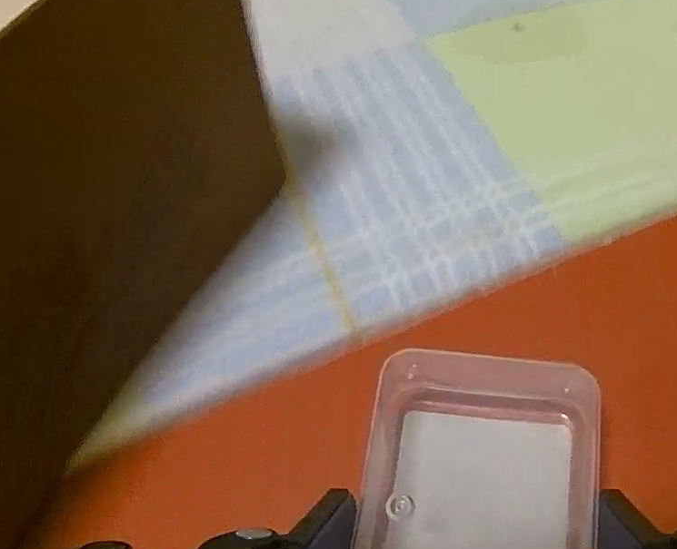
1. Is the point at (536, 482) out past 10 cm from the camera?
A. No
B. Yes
B
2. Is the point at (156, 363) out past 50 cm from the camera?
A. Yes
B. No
B
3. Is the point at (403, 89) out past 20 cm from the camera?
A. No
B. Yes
B
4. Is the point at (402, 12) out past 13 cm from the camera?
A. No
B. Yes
B
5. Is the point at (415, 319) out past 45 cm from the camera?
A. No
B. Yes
A
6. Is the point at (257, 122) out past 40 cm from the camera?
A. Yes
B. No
B
